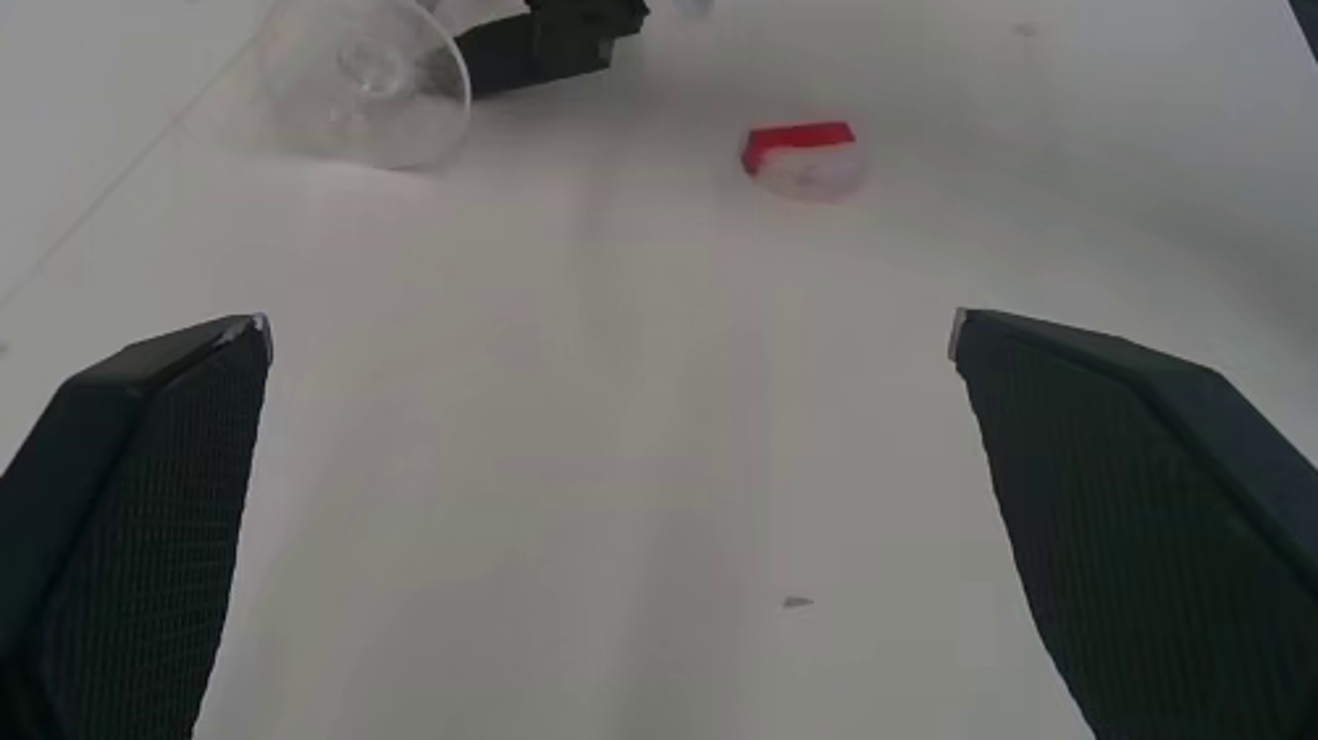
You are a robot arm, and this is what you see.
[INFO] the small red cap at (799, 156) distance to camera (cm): 34.4
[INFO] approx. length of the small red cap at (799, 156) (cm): 4.3
